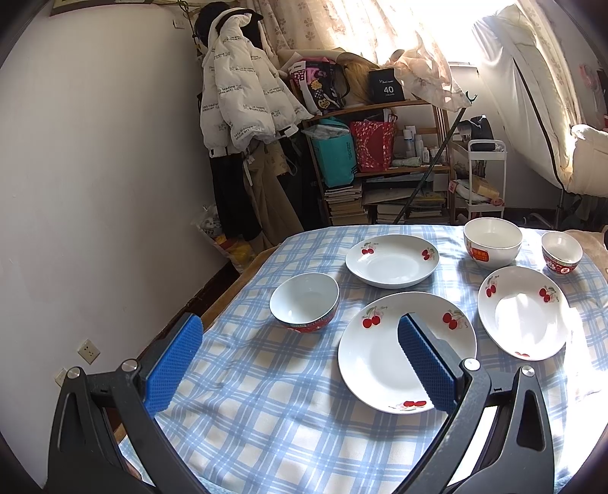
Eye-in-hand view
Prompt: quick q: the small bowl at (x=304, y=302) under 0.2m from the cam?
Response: no

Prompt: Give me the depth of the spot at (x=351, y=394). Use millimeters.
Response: 249mm from the camera.

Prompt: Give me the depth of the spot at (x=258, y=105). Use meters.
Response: Roughly 0.780m from the viewpoint.

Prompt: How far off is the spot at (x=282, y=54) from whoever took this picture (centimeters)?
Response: Maybe 100.3cm.

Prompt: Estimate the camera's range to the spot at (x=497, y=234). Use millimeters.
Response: That's 370mm.

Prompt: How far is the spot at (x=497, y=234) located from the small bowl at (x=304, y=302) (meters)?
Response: About 0.430m apart.

